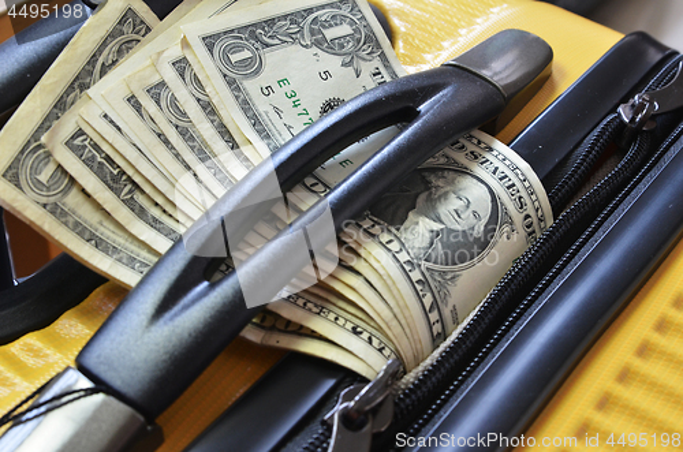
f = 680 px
Q: Measure the straight-line distance from the point at [332, 49] to the fanned banknote located at [111, 183]. (in inches) Answer in a sentence.
A: The distance separating the point at [332, 49] and the fanned banknote located at [111, 183] is roughly 3.6 in.
Q: Estimate how far from the lens the point at [4, 305] is. (in inches) Answer in a sentence.
A: The estimated depth of the point at [4, 305] from the camera is 8.7 in.
Q: Give me the depth of the fanned banknote located at [111, 183]. (in inches) Answer in a sentence.
A: The depth of the fanned banknote located at [111, 183] is 8.7 in.
Q: Compared with the point at [332, 49], is the point at [426, 247] farther from the camera?
A: no
Q: In this picture, how far from the camera is the point at [290, 75]? (in inches) Answer in a sentence.
A: The point at [290, 75] has a depth from the camera of 9.6 in.
Q: Roughly how far is the point at [426, 247] from the point at [290, 75] in the actual scene? (in inches) Answer in a sentence.
A: A string stretched from the point at [426, 247] to the point at [290, 75] would measure 3.3 in.
